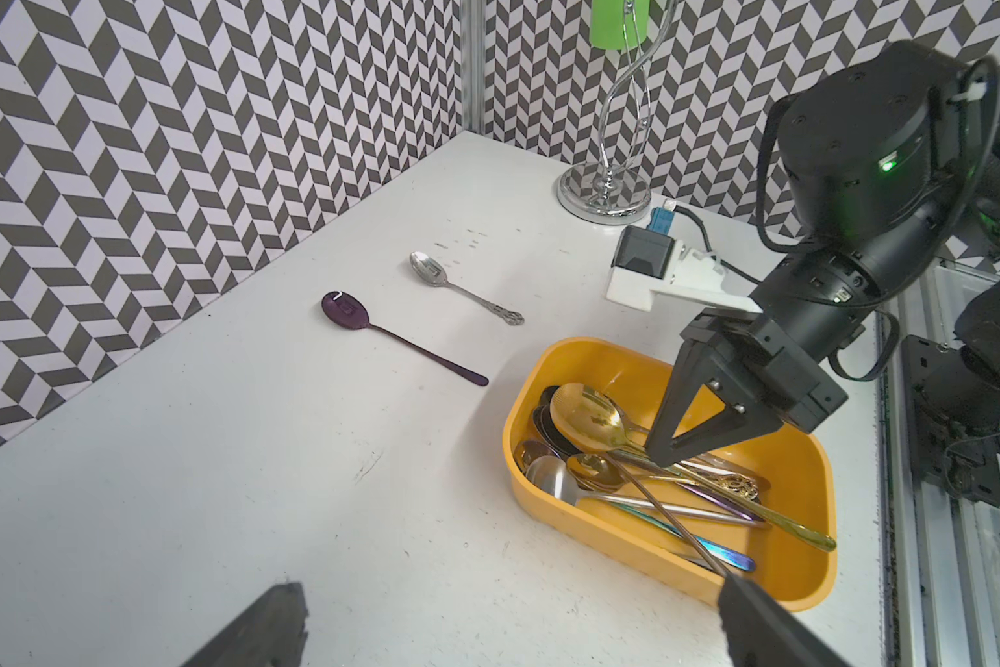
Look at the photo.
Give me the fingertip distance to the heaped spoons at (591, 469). About 303 millimetres.
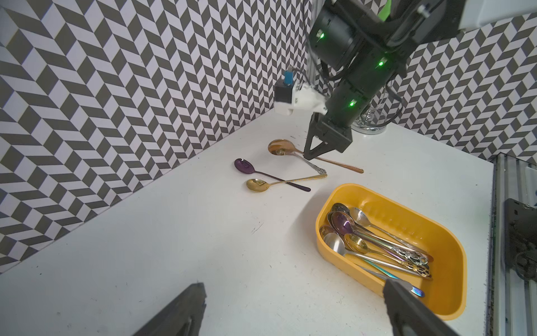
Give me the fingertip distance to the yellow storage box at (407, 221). About 380 millimetres.
